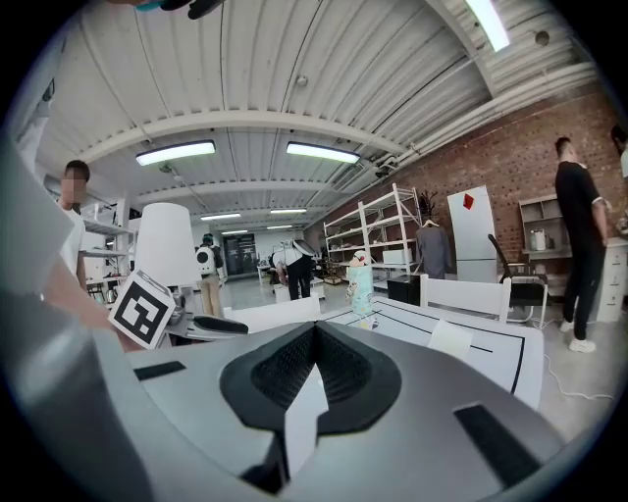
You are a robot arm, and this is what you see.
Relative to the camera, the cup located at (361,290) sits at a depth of 0.48 meters.
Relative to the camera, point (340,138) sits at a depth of 2.18 meters.
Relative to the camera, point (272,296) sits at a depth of 3.80 meters.
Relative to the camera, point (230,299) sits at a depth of 3.73 meters.
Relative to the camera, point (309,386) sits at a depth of 0.22 meters.
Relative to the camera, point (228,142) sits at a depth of 1.83 meters.
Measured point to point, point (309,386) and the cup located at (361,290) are 0.33 meters apart.
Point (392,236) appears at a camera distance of 3.18 meters.
